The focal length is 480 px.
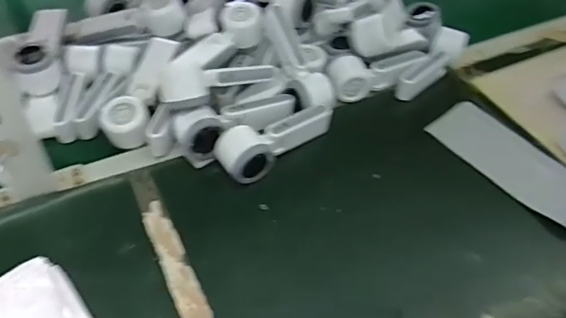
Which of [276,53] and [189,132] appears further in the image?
[276,53]

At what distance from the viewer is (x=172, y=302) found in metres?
0.500

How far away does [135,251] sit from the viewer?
531mm

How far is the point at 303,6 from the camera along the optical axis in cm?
72.2

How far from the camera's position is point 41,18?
0.704 metres

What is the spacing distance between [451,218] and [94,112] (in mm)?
534

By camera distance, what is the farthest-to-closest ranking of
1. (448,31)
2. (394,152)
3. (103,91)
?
(394,152) → (448,31) → (103,91)

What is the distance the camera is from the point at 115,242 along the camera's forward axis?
1.745 ft

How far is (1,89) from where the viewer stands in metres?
0.463

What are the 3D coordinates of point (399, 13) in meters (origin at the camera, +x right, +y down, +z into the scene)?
(0.194, -0.244, 0.793)

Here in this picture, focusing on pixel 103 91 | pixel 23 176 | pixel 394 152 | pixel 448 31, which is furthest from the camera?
pixel 394 152

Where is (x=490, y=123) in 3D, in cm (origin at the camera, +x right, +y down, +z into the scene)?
(30.4, -5.3, 70.6)

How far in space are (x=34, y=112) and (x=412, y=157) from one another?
58.4 cm

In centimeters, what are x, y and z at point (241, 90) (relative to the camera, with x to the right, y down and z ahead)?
(-6.1, -10.0, 69.3)

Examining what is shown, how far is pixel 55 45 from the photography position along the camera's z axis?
67.9cm

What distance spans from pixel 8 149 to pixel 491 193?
1.996 ft

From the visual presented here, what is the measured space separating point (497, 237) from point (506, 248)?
0.069 feet

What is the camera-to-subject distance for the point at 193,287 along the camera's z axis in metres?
0.515

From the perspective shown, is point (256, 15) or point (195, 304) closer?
point (195, 304)

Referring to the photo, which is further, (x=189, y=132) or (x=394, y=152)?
(x=394, y=152)

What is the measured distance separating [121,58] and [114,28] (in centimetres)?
5.6

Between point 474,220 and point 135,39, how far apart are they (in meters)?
0.571

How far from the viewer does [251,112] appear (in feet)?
2.091
